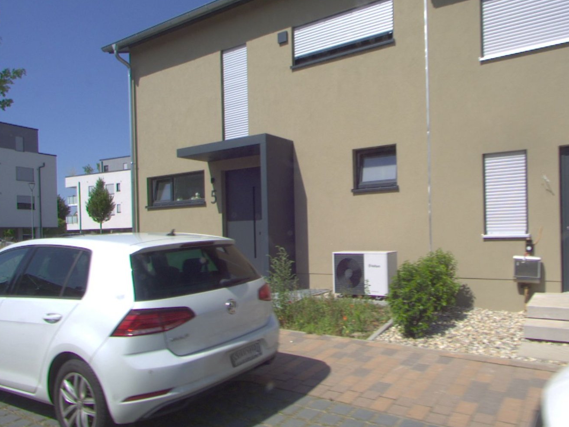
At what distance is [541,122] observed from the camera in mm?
6313

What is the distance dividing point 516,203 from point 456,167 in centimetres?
112

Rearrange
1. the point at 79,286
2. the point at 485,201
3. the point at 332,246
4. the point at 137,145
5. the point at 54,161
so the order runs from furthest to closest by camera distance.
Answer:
the point at 54,161, the point at 137,145, the point at 332,246, the point at 485,201, the point at 79,286

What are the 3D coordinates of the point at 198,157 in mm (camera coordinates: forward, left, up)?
(10054, 1938, 1229)

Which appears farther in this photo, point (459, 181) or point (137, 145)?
point (137, 145)

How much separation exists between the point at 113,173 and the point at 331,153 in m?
60.5

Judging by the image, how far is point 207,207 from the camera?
35.2 ft

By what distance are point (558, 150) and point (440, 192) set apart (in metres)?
1.92

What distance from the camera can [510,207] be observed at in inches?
259

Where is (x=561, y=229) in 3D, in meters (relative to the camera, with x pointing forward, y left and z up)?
(6.07, -4.25, -0.23)

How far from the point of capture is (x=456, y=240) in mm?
7032

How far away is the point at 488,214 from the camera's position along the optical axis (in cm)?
678

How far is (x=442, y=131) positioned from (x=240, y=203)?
16.4ft

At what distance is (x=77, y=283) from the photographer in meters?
3.32

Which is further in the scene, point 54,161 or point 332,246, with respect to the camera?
point 54,161

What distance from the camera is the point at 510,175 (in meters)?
6.61

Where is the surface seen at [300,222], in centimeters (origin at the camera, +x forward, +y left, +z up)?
(903, -37, -19)

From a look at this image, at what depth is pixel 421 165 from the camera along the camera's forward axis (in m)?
7.46

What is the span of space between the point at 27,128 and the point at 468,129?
51332mm

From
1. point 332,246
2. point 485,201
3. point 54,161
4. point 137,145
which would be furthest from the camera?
point 54,161

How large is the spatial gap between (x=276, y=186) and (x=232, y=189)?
2074 millimetres

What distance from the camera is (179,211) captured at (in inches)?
446
